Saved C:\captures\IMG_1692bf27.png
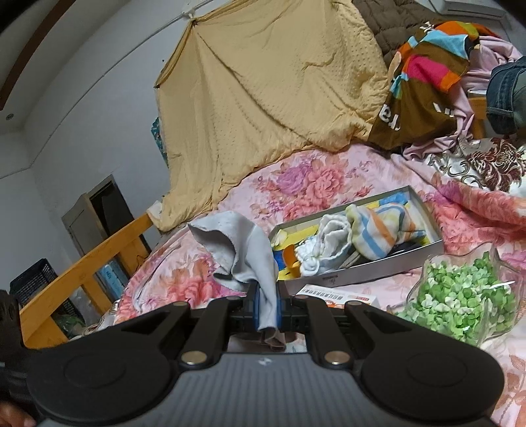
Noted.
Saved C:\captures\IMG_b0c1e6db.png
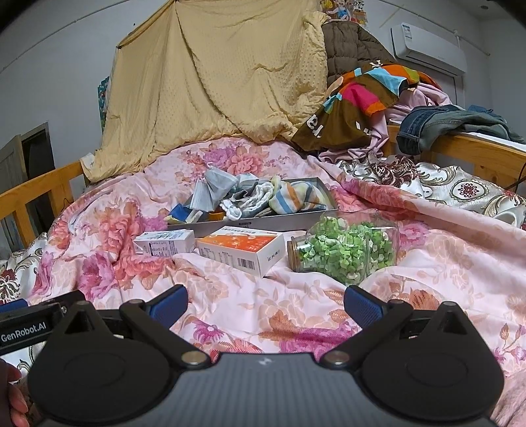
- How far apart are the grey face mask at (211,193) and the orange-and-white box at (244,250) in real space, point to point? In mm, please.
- Around 200 millimeters, point to point.
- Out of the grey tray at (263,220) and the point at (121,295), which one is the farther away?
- The grey tray at (263,220) is further.
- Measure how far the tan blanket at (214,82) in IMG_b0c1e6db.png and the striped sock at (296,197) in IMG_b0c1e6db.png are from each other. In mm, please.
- I'd say 918 millimeters.
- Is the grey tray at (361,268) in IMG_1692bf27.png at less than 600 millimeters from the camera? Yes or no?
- Yes
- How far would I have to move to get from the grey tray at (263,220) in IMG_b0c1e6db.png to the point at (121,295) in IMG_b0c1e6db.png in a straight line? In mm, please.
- It comes to 279 millimeters.
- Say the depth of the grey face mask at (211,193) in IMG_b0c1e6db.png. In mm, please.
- 494 millimeters or so.
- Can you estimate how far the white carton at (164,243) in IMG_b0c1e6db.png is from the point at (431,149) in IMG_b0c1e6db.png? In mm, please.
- Best guess: 633 millimeters.
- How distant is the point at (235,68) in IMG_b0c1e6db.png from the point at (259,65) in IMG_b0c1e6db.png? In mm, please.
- The distance is about 125 millimeters.
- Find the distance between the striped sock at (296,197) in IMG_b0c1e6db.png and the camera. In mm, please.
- It's roughly 447 millimeters from the lens.
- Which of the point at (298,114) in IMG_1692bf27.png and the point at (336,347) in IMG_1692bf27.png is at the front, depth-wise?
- Closer: the point at (336,347) in IMG_1692bf27.png
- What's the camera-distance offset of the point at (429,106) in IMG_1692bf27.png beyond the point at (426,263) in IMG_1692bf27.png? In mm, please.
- It's 215 millimeters deeper.
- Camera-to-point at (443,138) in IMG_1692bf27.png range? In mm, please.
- The camera is 451 millimeters from the point at (443,138) in IMG_1692bf27.png.
